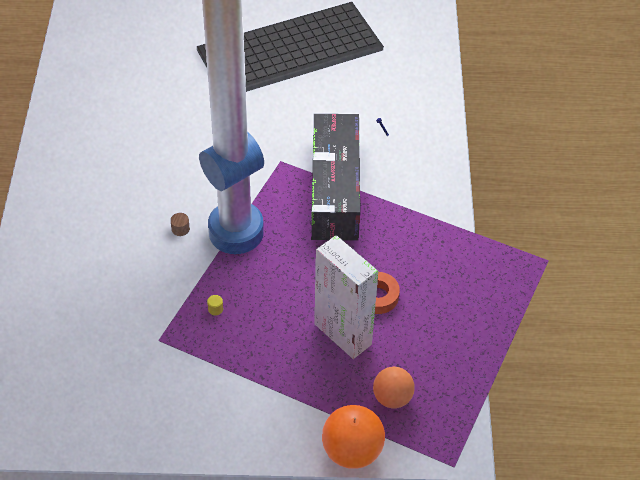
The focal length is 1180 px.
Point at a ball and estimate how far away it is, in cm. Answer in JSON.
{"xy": [393, 387], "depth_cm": 158.5}
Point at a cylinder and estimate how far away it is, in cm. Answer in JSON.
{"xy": [180, 224], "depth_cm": 179.5}
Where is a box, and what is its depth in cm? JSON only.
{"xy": [345, 296], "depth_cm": 158.1}
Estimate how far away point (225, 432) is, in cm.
160.0
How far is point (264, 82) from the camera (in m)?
2.006
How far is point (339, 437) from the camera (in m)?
1.520
